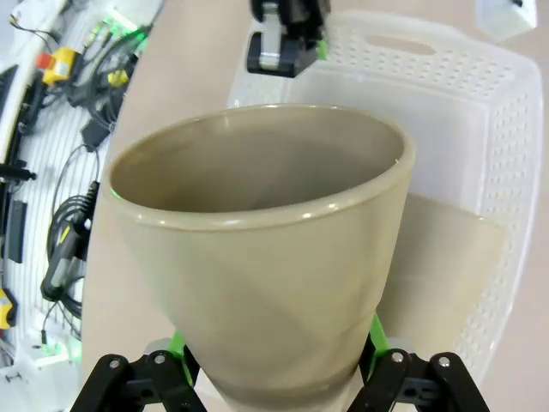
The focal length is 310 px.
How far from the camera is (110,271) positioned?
0.321 metres

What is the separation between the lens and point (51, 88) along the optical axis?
1.806 ft

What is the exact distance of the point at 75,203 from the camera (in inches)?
19.87

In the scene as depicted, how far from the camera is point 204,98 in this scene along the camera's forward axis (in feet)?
0.999

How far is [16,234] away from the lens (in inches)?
22.62

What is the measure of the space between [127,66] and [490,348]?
0.648 meters

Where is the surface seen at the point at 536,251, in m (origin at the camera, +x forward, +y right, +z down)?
(0.213, 0.238, 0.031)

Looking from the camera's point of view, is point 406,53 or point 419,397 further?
point 406,53

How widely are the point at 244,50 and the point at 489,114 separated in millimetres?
254

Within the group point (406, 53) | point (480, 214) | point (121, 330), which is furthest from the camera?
point (121, 330)

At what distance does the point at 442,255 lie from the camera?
0.155 metres

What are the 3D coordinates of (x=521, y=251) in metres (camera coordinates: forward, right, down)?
(0.147, 0.149, 0.020)

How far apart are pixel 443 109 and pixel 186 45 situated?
287 mm

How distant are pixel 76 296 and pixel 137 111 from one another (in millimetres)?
410

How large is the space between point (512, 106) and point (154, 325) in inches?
15.32

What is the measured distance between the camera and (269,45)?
5.48 inches

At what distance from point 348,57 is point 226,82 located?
5.17 inches

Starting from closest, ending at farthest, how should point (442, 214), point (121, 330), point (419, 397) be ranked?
1. point (419, 397)
2. point (442, 214)
3. point (121, 330)

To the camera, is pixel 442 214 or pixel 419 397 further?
pixel 442 214

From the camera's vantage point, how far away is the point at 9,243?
1.904ft

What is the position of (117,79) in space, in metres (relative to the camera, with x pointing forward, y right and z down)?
(0.495, -0.296, -0.260)

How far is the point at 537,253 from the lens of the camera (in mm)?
213

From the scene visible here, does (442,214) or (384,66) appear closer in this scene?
(442,214)
